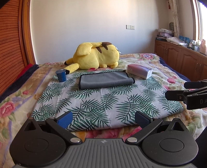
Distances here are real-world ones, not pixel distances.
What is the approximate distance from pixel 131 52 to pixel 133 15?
30.48 inches

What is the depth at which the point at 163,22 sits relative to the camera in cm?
140.2

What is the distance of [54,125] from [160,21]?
7.674 ft

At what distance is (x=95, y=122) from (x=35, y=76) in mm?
641

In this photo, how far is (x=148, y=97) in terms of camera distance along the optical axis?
40.8cm

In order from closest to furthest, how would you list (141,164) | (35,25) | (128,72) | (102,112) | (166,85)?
(141,164) < (102,112) < (166,85) < (128,72) < (35,25)

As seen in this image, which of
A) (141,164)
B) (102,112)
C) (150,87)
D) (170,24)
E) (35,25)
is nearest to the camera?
(141,164)

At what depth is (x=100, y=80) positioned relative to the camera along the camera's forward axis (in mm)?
536

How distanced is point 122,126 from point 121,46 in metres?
1.70

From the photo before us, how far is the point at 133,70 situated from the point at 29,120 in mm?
616

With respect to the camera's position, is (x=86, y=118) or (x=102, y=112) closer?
(x=86, y=118)

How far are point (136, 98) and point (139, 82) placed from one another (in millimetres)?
163

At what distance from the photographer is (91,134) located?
0.28 metres

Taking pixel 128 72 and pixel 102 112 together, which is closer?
pixel 102 112

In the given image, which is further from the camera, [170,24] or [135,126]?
[170,24]

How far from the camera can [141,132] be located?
6.9cm

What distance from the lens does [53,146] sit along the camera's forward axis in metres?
0.05

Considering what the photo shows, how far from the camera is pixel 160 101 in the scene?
14.75 inches

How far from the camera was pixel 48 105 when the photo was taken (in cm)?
37.0

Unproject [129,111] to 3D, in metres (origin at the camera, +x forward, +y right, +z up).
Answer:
(0.337, 0.090, -0.078)

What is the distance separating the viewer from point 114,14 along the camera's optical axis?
4.378ft

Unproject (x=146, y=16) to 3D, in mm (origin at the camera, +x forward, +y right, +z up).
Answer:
(1356, 830, 1454)

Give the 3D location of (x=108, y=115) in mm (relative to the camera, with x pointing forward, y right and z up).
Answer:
(324, 13, -91)
